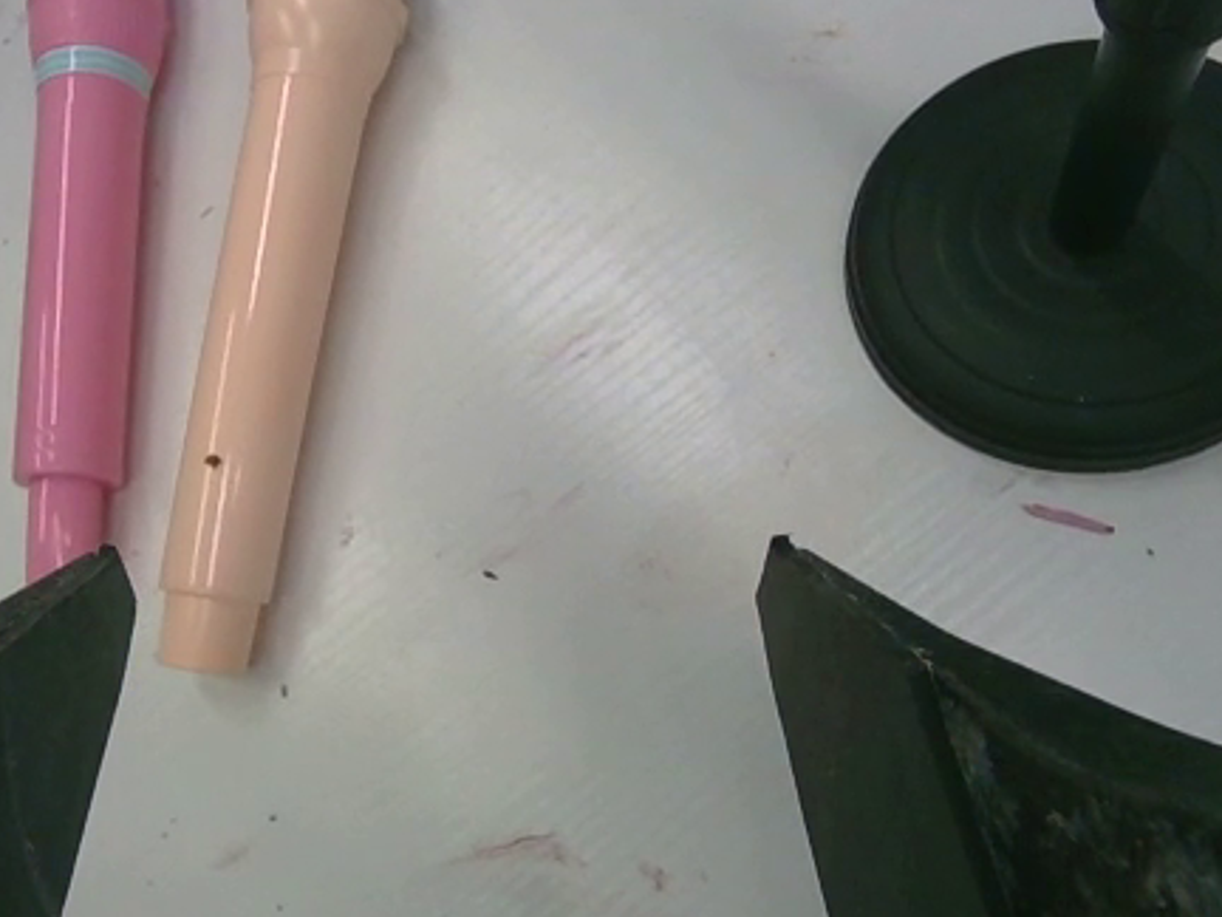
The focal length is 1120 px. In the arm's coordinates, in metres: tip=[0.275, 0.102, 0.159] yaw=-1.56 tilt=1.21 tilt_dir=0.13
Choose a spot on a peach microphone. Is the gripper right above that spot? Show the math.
Peach microphone: at (281, 281)
Where the gripper would land: (645, 678)
Gap right in the image: about -0.092 m
Gap up in the image: about 0.112 m
Image right, in the arm's axes = (cos(yaw), sin(yaw)) = (cos(-1.56), sin(-1.56)) = (0.011, -1.000)
Image up, in the arm's axes = (-sin(yaw), cos(yaw)) = (1.000, 0.011)
Move = gap right * image right + gap up * image up = -0.092 * (0.011, -1.000) + 0.112 * (1.000, 0.011) = (0.111, 0.093) m
Goal = tip + move = (0.275, 0.102) + (0.111, 0.093) = (0.386, 0.195) m
Distance to move = sqrt(0.111^2 + 0.093^2) = 0.145 m
Lined up (within 0.02 m)? 0.145 >= 0.02, so no
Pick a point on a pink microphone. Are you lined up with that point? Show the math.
Pink microphone: at (86, 230)
Where the gripper would land: (645, 678)
Gap right in the image: about -0.161 m
Gap up in the image: about 0.141 m
Image right, in the arm's axes = (cos(yaw), sin(yaw)) = (cos(-1.56), sin(-1.56)) = (0.011, -1.000)
Image up, in the arm's axes = (-sin(yaw), cos(yaw)) = (1.000, 0.011)
Move = gap right * image right + gap up * image up = -0.161 * (0.011, -1.000) + 0.141 * (1.000, 0.011) = (0.139, 0.163) m
Goal = tip + move = (0.275, 0.102) + (0.139, 0.163) = (0.414, 0.265) m
Distance to move = sqrt(0.139^2 + 0.163^2) = 0.214 m
Lined up (within 0.02 m)? 0.214 >= 0.02, so no
